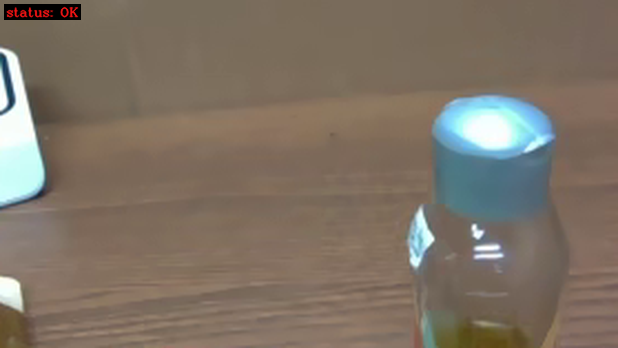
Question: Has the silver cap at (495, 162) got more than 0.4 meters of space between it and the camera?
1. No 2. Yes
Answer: 1

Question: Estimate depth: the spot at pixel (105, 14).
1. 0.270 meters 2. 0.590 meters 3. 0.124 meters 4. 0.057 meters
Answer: 2

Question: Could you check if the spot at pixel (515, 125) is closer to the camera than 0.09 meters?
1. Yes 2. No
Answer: 2

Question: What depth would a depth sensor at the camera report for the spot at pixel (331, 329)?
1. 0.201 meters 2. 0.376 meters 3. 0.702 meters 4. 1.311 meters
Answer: 2

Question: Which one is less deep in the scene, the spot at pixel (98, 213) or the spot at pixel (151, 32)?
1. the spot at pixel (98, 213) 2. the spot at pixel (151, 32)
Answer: 1

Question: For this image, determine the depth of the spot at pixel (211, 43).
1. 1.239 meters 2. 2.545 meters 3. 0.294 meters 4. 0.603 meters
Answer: 4

